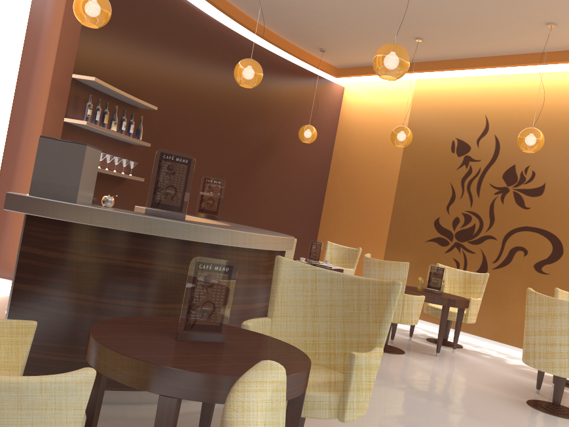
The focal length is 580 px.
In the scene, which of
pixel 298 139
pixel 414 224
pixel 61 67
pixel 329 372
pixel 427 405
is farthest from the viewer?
pixel 298 139

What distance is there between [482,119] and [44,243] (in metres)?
6.98

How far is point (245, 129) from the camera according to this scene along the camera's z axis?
29.4ft

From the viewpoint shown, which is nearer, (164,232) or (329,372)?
(329,372)

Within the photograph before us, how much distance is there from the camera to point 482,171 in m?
8.41

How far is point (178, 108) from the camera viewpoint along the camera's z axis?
7747 mm

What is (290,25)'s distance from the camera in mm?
8385

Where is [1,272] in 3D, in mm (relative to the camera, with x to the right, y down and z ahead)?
(-3205, 672, 6656)

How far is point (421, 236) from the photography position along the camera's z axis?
29.5ft

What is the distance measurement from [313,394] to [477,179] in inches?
258

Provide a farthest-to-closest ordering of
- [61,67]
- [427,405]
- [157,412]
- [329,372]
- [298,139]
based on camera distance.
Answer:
[298,139], [61,67], [427,405], [329,372], [157,412]

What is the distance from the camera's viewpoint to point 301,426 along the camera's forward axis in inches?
114

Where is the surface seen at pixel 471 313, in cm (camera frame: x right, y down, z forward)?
(237, 127, 731)

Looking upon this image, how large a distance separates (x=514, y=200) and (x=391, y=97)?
2.87 meters

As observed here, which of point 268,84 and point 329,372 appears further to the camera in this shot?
point 268,84

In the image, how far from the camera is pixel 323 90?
33.4 feet

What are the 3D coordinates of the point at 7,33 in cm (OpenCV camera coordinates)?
(-280, -182, 596)

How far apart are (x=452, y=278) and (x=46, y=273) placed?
598cm

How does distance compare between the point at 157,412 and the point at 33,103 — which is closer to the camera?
the point at 157,412

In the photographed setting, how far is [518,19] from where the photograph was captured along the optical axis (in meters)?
6.69

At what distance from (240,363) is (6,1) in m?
5.27

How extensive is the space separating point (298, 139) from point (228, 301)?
770 centimetres

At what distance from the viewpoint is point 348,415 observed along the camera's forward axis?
2.66 metres
